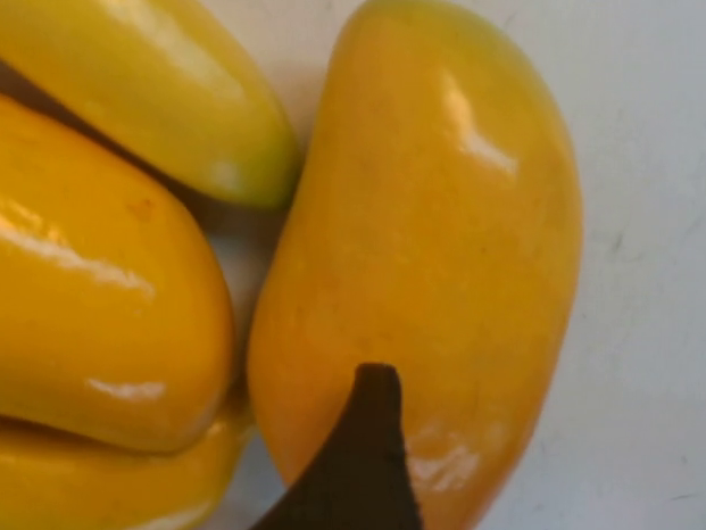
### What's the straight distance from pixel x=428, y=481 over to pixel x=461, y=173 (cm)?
5.9 cm.

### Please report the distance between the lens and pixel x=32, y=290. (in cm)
12.8 cm.

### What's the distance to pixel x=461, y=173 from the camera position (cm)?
12.1 cm.

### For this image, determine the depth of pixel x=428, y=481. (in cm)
13.2 cm.

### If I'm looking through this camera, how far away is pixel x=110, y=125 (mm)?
141 mm.

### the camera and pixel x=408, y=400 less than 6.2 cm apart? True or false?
False.

